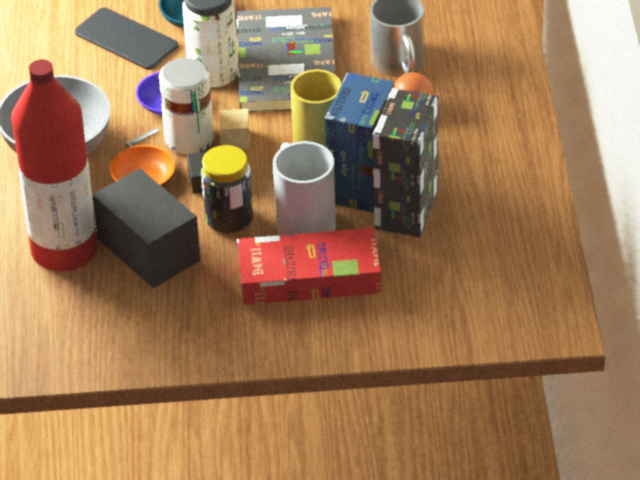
What's the depth to the surface at x=224, y=201? A rough figure will do. Answer: The camera is separated from the surface at x=224, y=201 by 3.5 m.
Roughly how far is the mug seen at x=304, y=189 from the cube seen at x=234, y=128 in the actual scene? A rough figure will do. Answer: The estimated distance from the cube seen at x=234, y=128 to the mug seen at x=304, y=189 is 0.2 m.
1.9 m: is the surface at x=80, y=62 farther than that from the camera? Answer: Yep.
Estimate the true distance between the surface at x=347, y=3 and the surface at x=224, y=201. A rough figure will do. Answer: The actual distance between the surface at x=347, y=3 and the surface at x=224, y=201 is close to 0.5 m.
From where this photo was taken, how far away is the cube seen at x=234, y=128? A rough figure will do. Answer: The distance between the lens and the cube seen at x=234, y=128 is 3.7 m.
Let me check the distance from the box seen at x=355, y=138 to the surface at x=151, y=83. A rough figure will do. Answer: The surface at x=151, y=83 lies at a distance from the box seen at x=355, y=138 of about 0.4 m.
Tell me the distance from the camera to the surface at x=151, y=83. A rough figure will do. Answer: Along the camera's viewing axis, the surface at x=151, y=83 is 3.8 m out.
Along the viewing direction, how far away is the mug seen at x=304, y=189? A rough figure will do. Answer: The camera's distance to the mug seen at x=304, y=189 comes out to 3.5 m.
